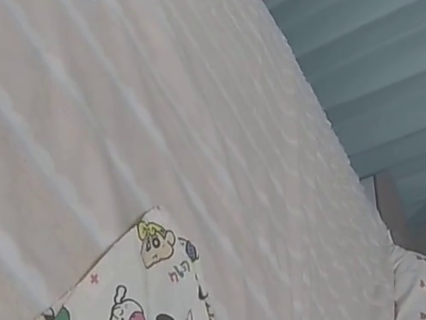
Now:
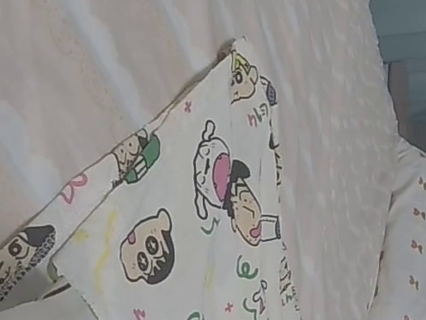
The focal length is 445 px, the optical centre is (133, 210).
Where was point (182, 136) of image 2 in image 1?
[93, 304]
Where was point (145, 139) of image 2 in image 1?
[52, 315]
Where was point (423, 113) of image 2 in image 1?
[419, 215]
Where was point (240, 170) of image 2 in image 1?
out of view
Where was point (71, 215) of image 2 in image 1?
out of view
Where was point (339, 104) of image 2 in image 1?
[300, 236]
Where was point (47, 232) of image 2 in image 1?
out of view
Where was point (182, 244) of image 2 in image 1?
out of view
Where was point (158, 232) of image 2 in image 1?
out of view
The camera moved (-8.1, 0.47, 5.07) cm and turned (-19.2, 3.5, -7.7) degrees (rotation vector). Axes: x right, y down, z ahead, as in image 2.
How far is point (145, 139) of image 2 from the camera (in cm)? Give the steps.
Same point in image 1: (52, 315)
Lens distortion: small
With the camera's turn undone = (52, 315) rotated by (19.2, -3.5, 7.7) degrees = (22, 151)
Disparity in x = 22 - 145 = -123 px
Pixels from centre = 22 - 133 = -111 px
Depth = (focal length * move right - pixels from centre * move ahead) / disparity = (445 * (-8.1) - (-111) * 5.07) / (-123) = (-3604.5 - (-562.77)) / (-123) = -3041.73 / (-123) = 24.7 cm
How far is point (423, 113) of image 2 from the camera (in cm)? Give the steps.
Same point in image 1: (419, 215)
Lens distortion: too large to triangulate
Depth by eye: about 154.8 cm
